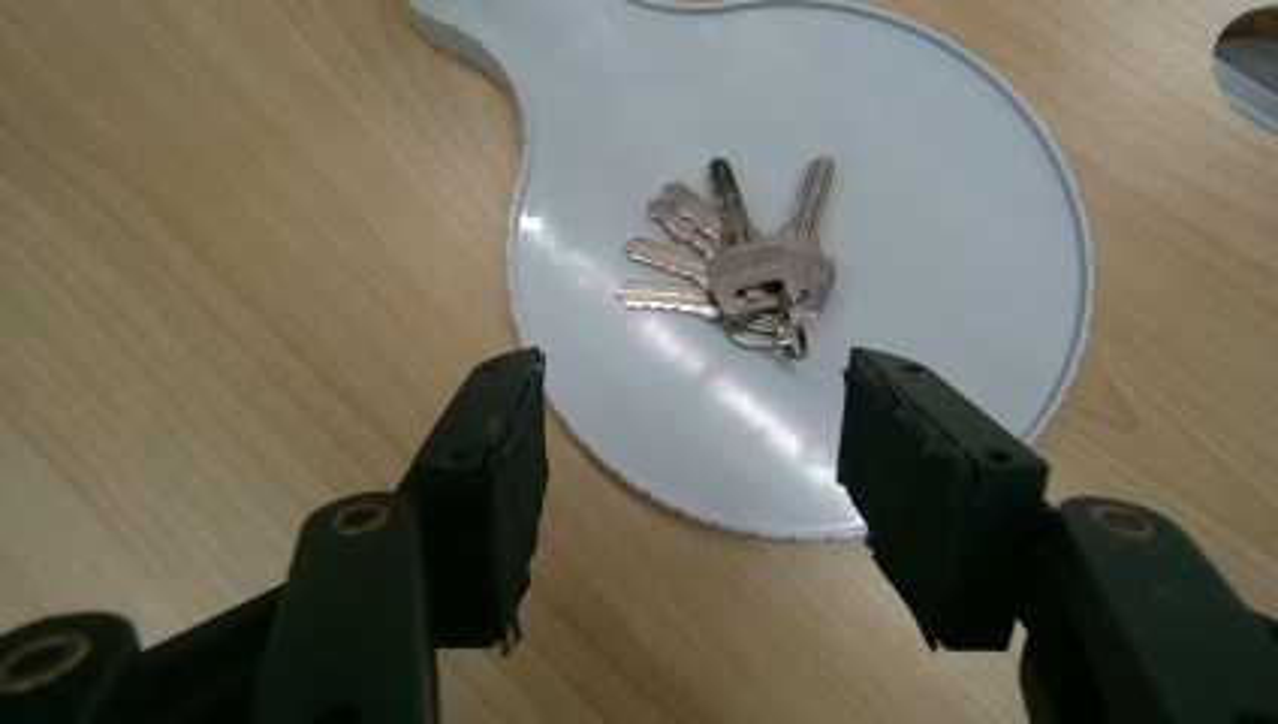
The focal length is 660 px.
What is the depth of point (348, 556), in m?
0.06
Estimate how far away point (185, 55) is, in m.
0.23
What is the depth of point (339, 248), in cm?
21.1
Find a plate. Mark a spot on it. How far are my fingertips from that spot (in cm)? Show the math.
Where the fingertips would meet: at (689, 399), depth ≈ 11.2 cm
Plate: at (655, 85), depth ≈ 20.7 cm
Ahead = object depth - fingertip depth = 20.7 - 11.2 = 9.5 cm
Right of the fingertips ≈ -0.3 cm
Down from the fingertips ≈ -9.4 cm
Total distance = √(ahead² + right² + down²) = √(9.5² + (-0.3)² + (-9.4)²) = 13.4 cm
